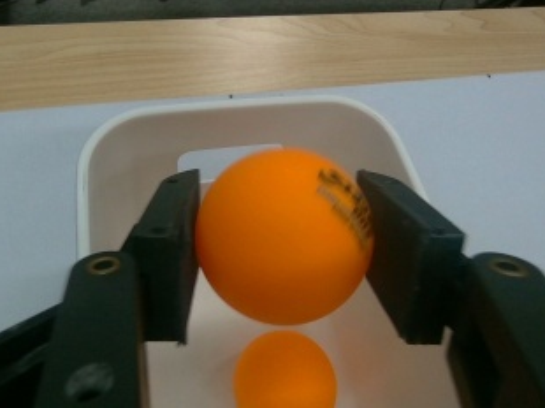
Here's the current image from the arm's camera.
Which of the orange ball and the white tray is at the greater distance from the camera?
a) the orange ball b) the white tray
b)
Width across the orange ball, please.
a) 21 mm b) 41 mm
b)
